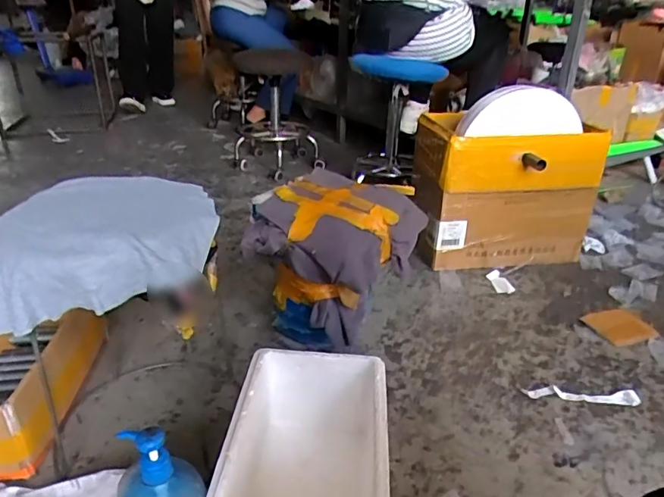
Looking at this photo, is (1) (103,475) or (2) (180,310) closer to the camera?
(2) (180,310)

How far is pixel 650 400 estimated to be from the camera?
1020 mm

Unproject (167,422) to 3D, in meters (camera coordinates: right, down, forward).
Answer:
(-0.304, 0.322, 0.938)

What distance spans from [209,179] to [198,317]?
831mm

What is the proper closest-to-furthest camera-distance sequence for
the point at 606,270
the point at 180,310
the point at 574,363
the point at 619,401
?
the point at 180,310, the point at 619,401, the point at 574,363, the point at 606,270

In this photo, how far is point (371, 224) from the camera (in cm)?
97.5

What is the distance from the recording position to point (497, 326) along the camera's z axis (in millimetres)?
1219

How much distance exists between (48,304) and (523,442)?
78.8 cm

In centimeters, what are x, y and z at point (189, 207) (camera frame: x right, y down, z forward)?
(-19.9, -5.7, 70.9)

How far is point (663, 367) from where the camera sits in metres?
1.117

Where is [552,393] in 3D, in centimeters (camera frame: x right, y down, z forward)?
(44.2, 29.1, 101.7)

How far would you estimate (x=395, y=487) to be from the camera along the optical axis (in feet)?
2.682

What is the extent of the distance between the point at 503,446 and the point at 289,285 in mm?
497

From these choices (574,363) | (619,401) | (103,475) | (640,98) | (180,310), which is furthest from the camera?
(640,98)

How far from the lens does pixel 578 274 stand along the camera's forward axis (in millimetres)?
1488

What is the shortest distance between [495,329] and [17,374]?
0.992 meters

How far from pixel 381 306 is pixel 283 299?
27.1 cm

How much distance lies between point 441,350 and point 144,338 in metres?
0.678

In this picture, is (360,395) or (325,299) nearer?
(360,395)

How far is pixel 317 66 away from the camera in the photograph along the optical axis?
204.0cm

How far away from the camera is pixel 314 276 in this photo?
3.200 ft

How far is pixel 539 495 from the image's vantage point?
2.673 feet

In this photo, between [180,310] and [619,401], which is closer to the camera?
[180,310]
